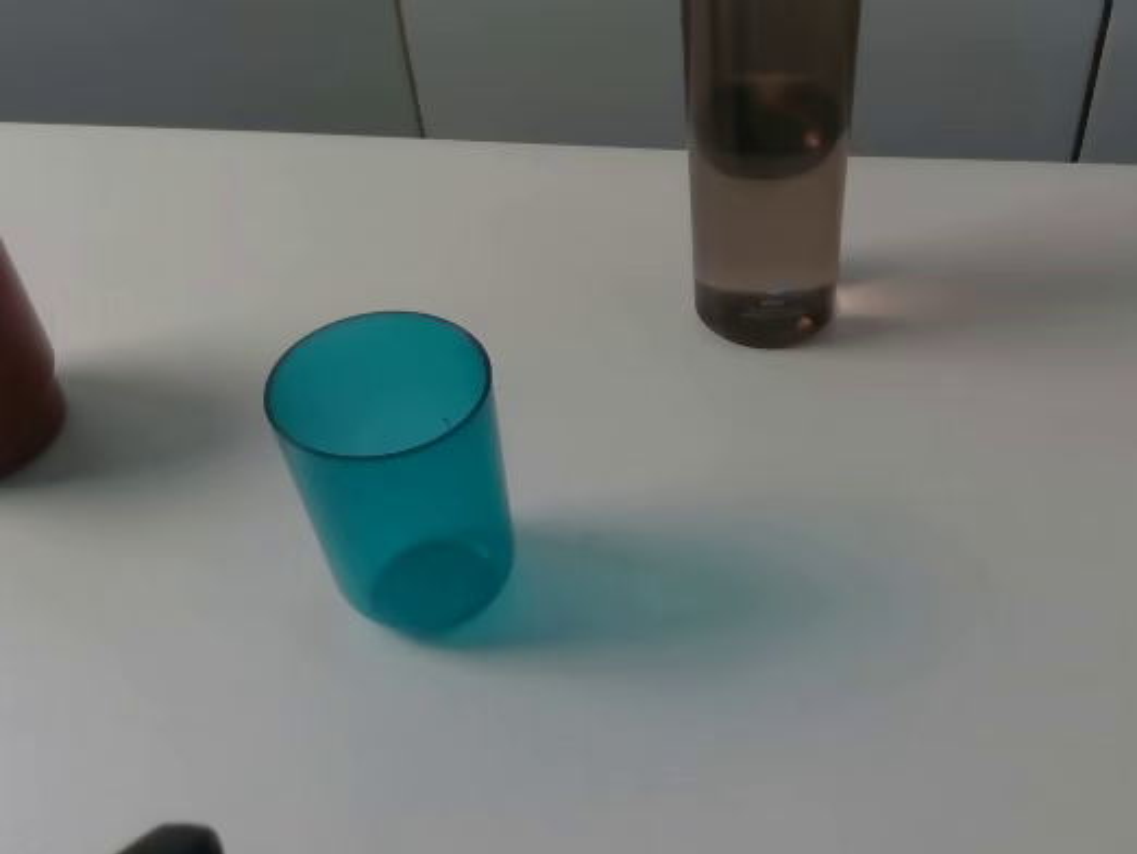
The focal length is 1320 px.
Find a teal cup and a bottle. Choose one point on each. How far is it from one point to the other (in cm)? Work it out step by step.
Teal cup: at (395, 471), depth: about 39.6 cm
Bottle: at (767, 177), depth: about 51.3 cm
Gap in the image plane: about 16.6 cm
Depth gap = 51.3 - 39.6 = 11.7 cm
Distance = sqrt(gap in the image plane^2 + depth gap^2) = sqrt(16.6^2 + 11.7^2) = 20.3 cm
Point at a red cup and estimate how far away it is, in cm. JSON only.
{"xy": [18, 371], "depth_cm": 50.2}
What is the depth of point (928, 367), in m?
0.57
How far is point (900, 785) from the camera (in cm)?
42.8
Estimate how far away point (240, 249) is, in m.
0.61
